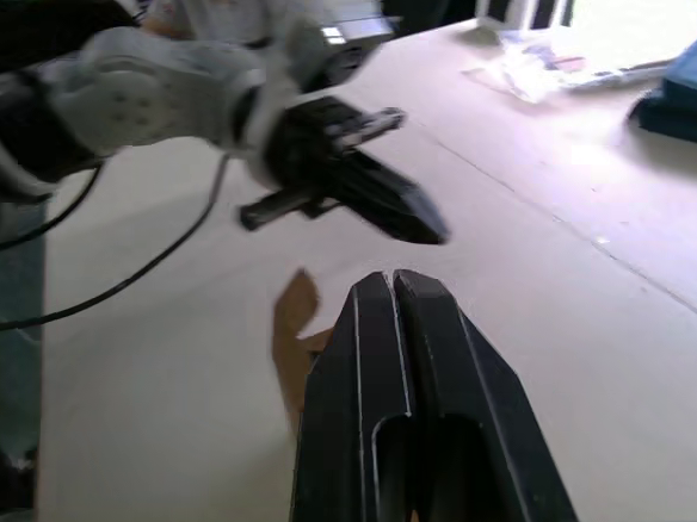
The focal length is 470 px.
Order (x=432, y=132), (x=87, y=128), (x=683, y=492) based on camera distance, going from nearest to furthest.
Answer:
1. (x=683, y=492)
2. (x=87, y=128)
3. (x=432, y=132)

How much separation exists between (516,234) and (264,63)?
21.8 centimetres

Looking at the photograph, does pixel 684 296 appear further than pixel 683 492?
Yes

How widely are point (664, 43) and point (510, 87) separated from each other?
0.560 feet

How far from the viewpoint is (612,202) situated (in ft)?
1.191

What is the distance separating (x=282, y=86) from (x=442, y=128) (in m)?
0.292

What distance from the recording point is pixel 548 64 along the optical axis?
0.538m

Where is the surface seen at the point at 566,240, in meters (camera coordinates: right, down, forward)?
(0.160, -0.015, 0.339)

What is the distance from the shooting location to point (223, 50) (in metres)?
0.256

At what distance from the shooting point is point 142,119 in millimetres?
261

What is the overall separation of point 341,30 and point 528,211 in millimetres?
229

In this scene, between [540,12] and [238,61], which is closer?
[238,61]

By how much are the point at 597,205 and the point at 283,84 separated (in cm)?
26.8

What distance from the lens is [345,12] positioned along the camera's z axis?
207mm

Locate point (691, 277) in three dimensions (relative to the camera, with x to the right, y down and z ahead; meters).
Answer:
(0.223, 0.010, 0.294)

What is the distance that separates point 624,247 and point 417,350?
1.040 feet

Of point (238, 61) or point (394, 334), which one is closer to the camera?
point (394, 334)

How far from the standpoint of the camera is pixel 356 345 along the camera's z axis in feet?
0.228

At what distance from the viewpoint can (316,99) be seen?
25.2cm

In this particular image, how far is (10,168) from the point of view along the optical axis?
0.261 meters

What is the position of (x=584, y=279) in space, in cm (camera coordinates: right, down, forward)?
(15.7, 1.2, 30.7)

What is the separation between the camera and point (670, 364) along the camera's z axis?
0.249 m

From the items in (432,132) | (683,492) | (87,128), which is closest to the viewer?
(683,492)
